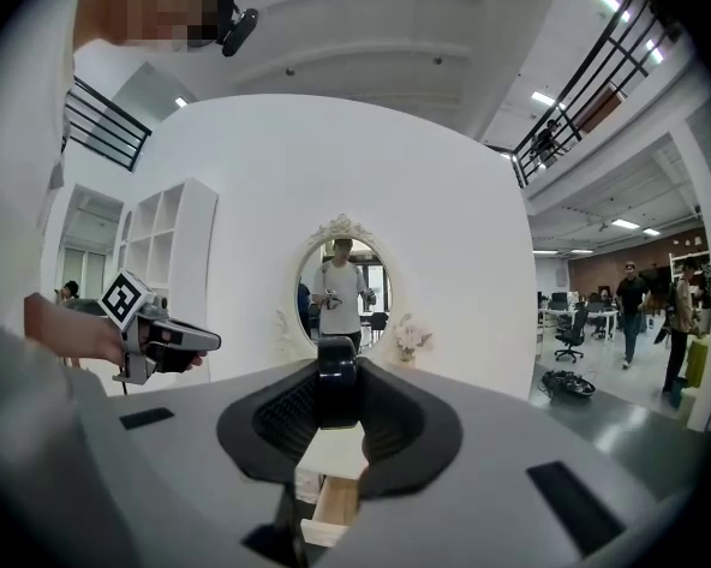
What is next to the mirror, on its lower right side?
A bunch of pale pink flowers is next to the mirror.
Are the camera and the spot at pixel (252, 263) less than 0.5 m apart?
no
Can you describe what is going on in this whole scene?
A person is working with hand-held grippers in front of a white wall, and a reflection of someone in a white shirt shows in an ornate oval mirror. A white shelf unit stands to the left, while on the right people walk and stand in an open office with desks and chairs. Black railings run along an upper level.
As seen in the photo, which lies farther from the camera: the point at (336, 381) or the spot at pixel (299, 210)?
the spot at pixel (299, 210)
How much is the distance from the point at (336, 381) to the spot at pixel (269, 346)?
0.894 m
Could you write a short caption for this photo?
A gripper's-eye view of a white vanity mirror against a white wall, with a busy office off to the side.
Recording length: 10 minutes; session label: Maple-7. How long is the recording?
10 minutes
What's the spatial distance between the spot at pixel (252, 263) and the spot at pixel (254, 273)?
0.053 m
